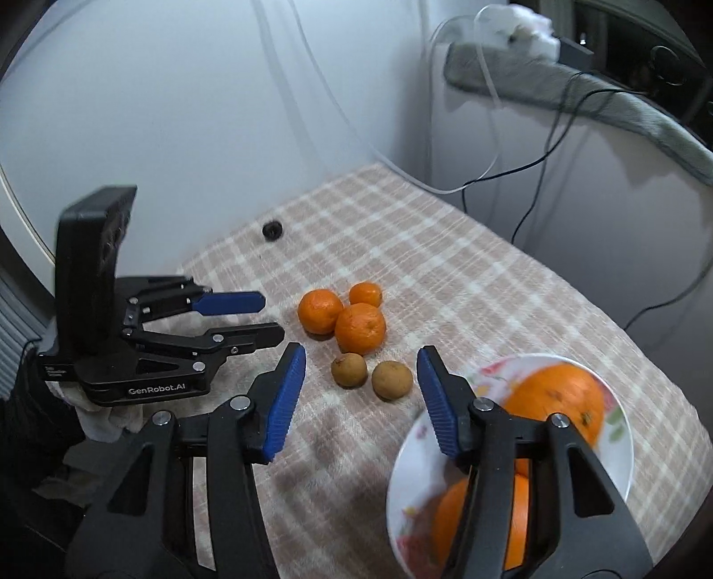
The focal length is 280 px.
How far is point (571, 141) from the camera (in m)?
0.243
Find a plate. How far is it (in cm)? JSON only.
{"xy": [422, 473], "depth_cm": 13.1}
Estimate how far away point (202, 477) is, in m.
0.148
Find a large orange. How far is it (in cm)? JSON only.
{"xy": [360, 330], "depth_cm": 19.5}
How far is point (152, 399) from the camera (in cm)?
10.5
